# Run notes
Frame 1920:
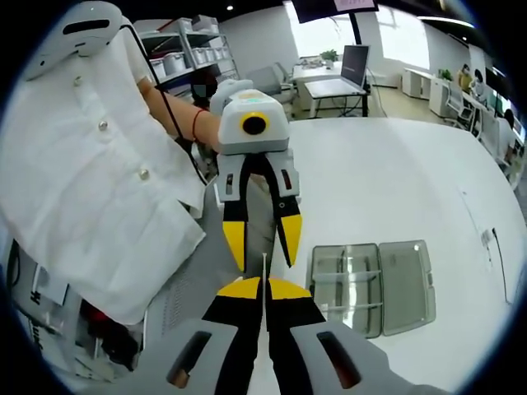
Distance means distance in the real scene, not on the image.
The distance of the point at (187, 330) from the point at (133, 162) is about 7.7 inches.
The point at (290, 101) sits 84.7 inches from the camera.
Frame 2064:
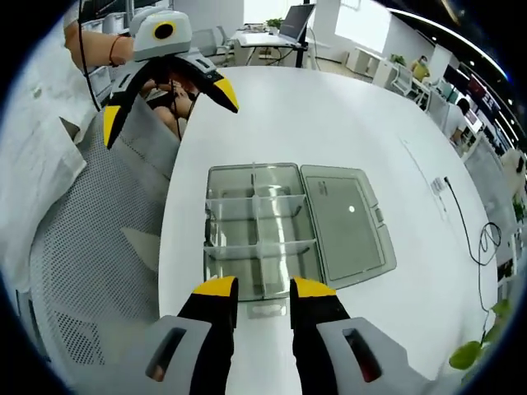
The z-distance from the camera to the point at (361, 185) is 9.5 inches.
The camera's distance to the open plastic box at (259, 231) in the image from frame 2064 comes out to 8.8 inches.
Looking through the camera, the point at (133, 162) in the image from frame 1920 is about 6.4 inches away.
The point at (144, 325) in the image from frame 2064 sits 5.4 inches from the camera.
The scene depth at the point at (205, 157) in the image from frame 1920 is 51.4 inches.
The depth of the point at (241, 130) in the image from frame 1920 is 6.4 inches.
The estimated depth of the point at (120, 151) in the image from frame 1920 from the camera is 5.8 inches.
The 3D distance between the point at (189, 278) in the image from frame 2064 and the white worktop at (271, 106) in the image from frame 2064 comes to 15.8 inches.
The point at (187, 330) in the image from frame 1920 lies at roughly 1.9 inches from the camera.
